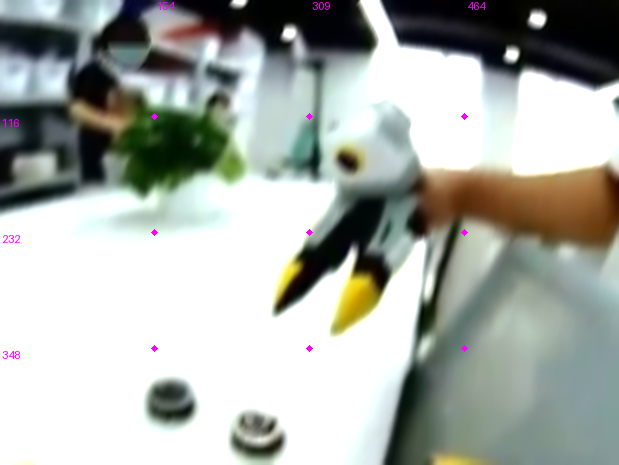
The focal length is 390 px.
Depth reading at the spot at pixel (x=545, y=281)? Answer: Depth: 29.2 cm.
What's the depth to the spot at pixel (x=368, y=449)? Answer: I'd estimate 28.4 cm.
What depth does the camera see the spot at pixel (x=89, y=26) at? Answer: It's about 206.5 cm away.
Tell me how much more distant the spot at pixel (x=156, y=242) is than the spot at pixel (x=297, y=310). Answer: That's about 22.6 cm.
